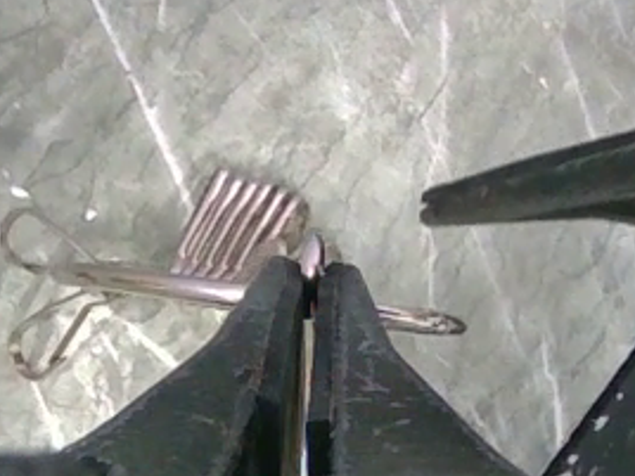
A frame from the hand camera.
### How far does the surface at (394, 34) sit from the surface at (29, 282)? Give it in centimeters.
Just about 11.8 cm.

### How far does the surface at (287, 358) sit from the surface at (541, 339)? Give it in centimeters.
Just about 21.1 cm.

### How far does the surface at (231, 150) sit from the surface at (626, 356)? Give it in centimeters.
Just about 14.0 cm.

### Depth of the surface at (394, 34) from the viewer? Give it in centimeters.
Maybe 28.4 cm.

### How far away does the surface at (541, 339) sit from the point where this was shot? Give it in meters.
It's roughly 0.303 m from the lens.

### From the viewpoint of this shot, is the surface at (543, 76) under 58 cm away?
Yes

